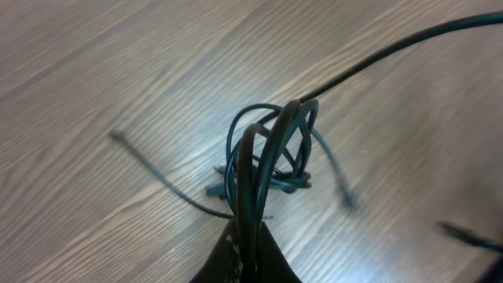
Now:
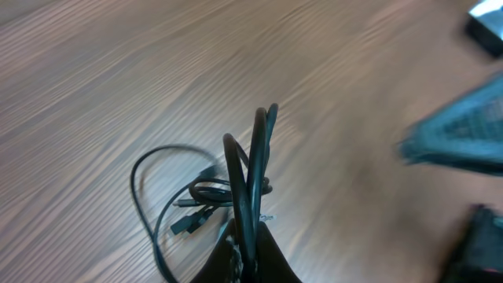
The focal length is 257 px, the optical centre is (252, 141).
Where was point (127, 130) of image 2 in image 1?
[182, 59]
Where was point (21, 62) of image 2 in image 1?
out of view
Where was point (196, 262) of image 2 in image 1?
hidden
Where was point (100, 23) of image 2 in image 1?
out of view
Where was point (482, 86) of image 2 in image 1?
moved
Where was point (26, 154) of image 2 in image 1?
[88, 74]
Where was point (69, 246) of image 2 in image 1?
[126, 165]
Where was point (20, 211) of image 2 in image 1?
[85, 128]
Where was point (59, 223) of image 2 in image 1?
[117, 143]
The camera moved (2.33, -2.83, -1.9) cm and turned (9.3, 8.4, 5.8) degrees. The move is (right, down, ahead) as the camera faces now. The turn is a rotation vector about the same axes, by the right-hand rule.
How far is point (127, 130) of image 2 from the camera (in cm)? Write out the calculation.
Same point in image 1: (182, 59)
Lens distortion: small
Without the rotation = (182, 59) rotated by (-9.3, -8.4, -5.8) degrees = (137, 109)
Shift in y = 109 - 130 = -21 px
Pixels from centre = 109 - 141 = -32 px
Depth = (focal length * move down - pixels from centre * move ahead) / shift = (257 * (-2.83) - (-32) * (-1.9)) / (-21) = (-727.31 - 60.8) / (-21) = -788.11 / (-21) = 37.5 cm
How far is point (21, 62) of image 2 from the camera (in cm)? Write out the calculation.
Same point in image 1: out of view, so can't triangulate
Depth by eye: about 37.2 cm
